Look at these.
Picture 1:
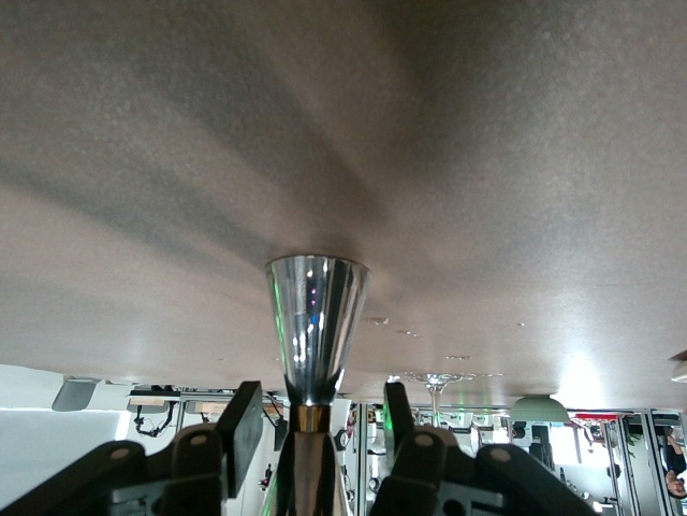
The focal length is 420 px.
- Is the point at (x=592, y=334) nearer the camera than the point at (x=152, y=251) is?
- nope
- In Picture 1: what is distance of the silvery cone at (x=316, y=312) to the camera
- Estimated at 14.0 centimetres.
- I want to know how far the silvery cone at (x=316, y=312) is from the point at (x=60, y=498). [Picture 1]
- Around 8.0 centimetres.
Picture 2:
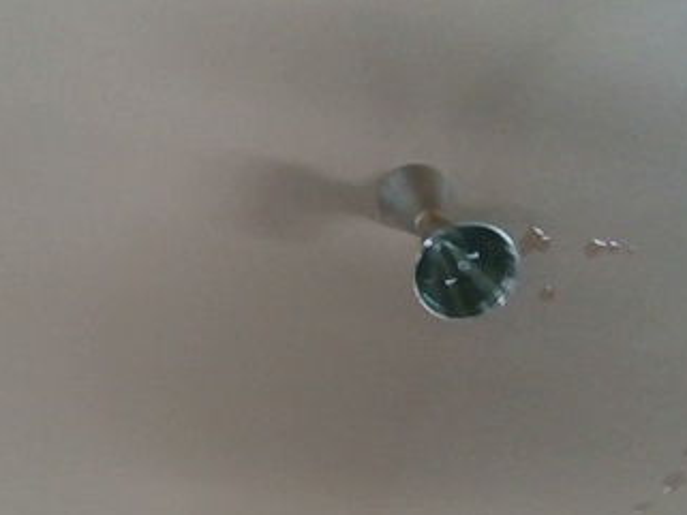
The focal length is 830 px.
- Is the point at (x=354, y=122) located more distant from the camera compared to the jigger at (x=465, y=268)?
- yep
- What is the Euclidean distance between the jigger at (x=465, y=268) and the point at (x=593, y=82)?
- Around 16.2 centimetres.
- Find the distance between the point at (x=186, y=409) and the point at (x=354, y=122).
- It comes to 20.5 centimetres.
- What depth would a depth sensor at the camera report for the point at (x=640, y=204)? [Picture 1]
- It's roughly 10.1 centimetres from the lens.
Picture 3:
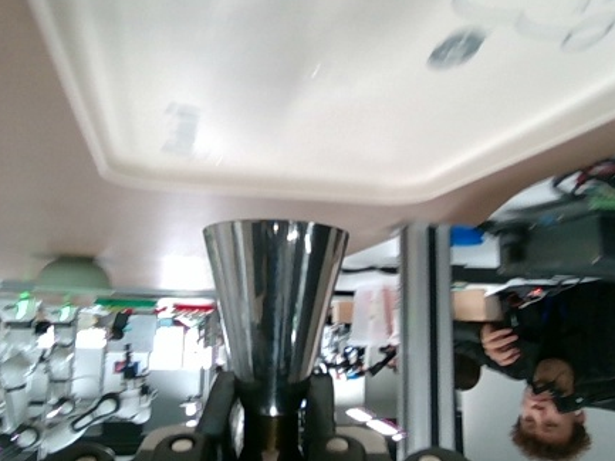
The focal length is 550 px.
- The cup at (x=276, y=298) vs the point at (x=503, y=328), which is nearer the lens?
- It's the cup at (x=276, y=298).
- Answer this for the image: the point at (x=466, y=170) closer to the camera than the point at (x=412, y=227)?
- yep
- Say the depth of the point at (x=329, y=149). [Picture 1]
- It's about 8.4 centimetres away.
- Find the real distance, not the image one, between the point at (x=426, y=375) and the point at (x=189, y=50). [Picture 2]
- roughly 24.3 centimetres
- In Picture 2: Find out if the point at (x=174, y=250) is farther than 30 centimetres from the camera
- yep
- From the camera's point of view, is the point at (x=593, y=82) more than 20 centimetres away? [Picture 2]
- yep
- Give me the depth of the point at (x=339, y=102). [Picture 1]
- The camera is 7.1 centimetres from the point at (x=339, y=102).
